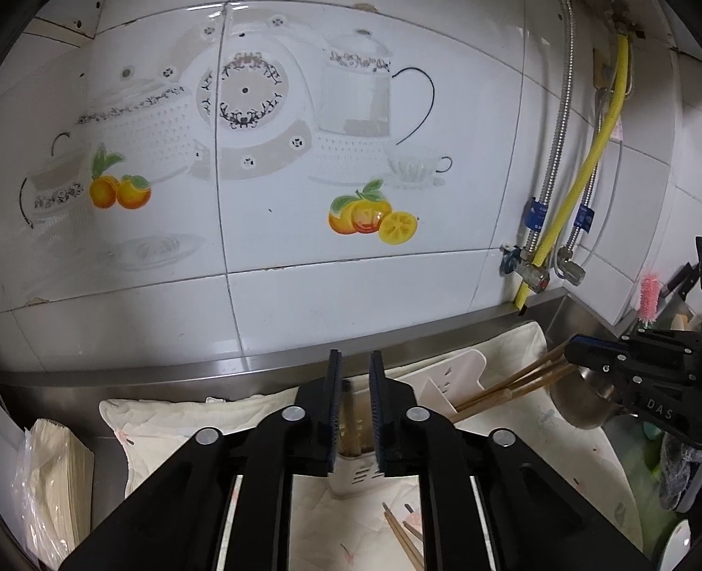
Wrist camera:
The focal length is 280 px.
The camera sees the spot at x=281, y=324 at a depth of 11.9 inches.
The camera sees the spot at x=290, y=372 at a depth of 12.2 inches.
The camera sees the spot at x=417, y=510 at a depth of 9.8 inches.
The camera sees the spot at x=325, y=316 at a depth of 12.6 inches.
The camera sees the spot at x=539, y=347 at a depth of 18.9 inches.
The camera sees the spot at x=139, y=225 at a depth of 7.5 inches.
